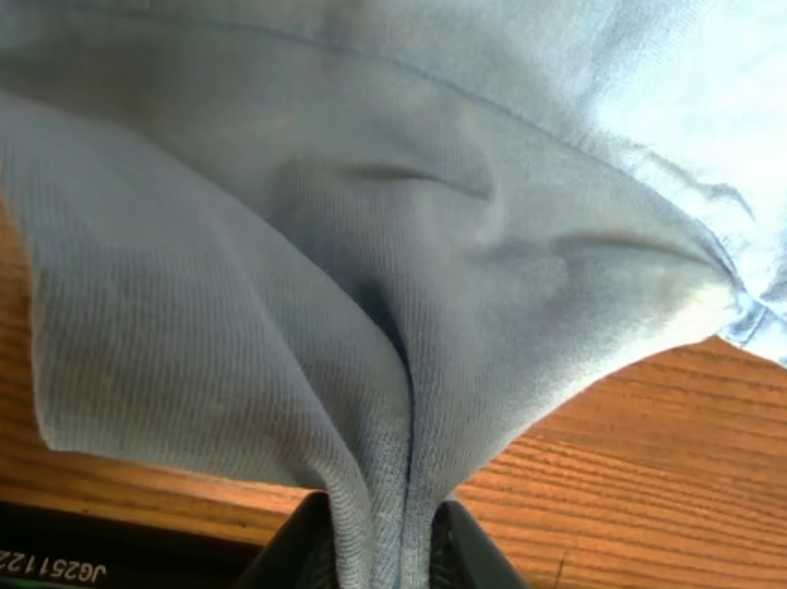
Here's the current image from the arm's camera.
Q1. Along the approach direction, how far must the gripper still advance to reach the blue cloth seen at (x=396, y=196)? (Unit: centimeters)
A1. 7.2 cm

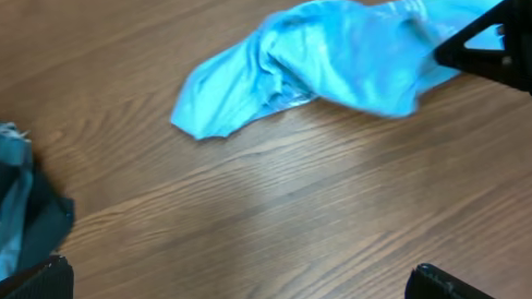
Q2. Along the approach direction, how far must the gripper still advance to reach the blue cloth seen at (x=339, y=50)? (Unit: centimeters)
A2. 35.5 cm

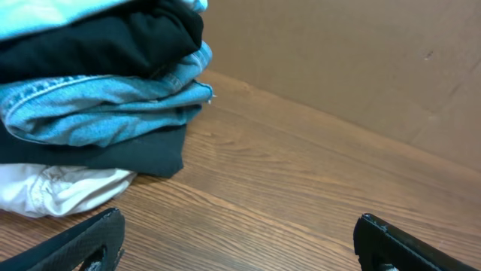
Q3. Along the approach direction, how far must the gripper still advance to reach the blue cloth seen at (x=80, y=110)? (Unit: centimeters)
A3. 12.2 cm

